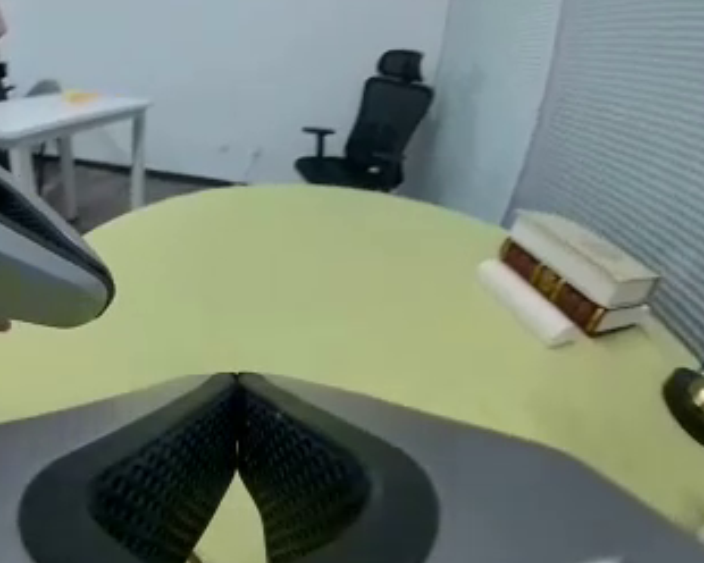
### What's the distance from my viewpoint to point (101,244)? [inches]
Roughly 15.0 in from the viewpoint.

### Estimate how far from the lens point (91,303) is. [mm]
It's 108 mm away.

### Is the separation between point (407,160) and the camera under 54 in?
no

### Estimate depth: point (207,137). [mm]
Depth: 2214 mm.

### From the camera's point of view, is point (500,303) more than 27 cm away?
yes

